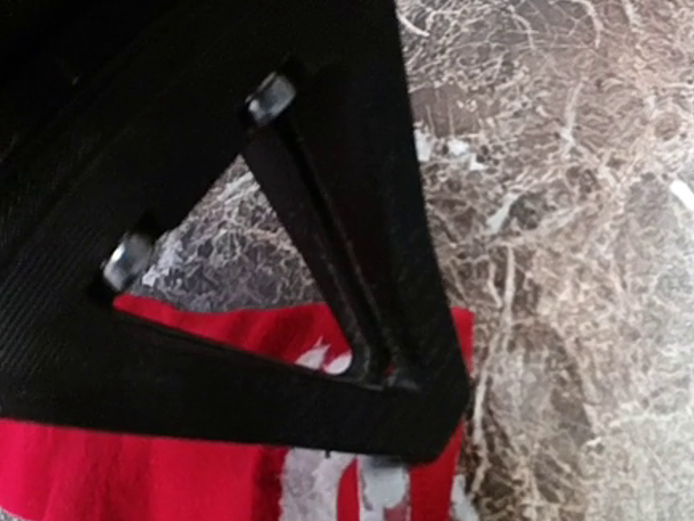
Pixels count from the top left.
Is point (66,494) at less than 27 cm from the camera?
yes
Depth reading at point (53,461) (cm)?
approx. 15.2 cm
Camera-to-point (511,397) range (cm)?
approx. 10.6 cm
